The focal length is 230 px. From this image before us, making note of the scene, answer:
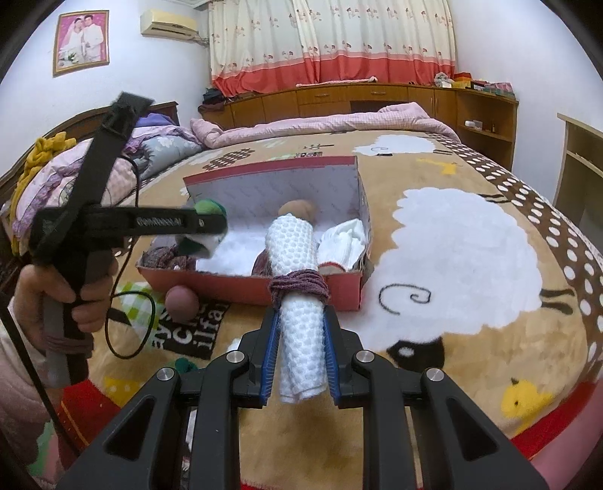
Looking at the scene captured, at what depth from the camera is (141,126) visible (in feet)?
3.297

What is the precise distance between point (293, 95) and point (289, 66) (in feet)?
1.625

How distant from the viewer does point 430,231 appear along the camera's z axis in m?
0.273

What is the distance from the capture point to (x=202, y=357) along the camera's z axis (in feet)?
0.627

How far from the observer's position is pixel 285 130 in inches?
42.24

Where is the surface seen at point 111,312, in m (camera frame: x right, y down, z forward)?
(-0.279, 0.086, 0.247)

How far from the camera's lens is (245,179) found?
31.8 cm

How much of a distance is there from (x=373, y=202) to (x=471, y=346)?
265 mm

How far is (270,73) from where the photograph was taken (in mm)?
2090

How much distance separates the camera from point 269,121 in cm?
219.4

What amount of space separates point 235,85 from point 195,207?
2809mm

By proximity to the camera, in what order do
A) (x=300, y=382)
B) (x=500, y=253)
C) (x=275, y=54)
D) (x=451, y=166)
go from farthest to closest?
(x=275, y=54)
(x=451, y=166)
(x=500, y=253)
(x=300, y=382)

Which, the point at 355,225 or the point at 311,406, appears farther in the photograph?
the point at 355,225

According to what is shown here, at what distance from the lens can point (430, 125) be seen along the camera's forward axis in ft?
2.836

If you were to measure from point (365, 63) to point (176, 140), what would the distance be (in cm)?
213.3

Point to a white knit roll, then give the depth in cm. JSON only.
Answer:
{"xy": [298, 297], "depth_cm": 10.9}

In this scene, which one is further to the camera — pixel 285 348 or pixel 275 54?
pixel 275 54

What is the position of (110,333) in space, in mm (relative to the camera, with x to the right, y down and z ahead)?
(-268, 112, 226)
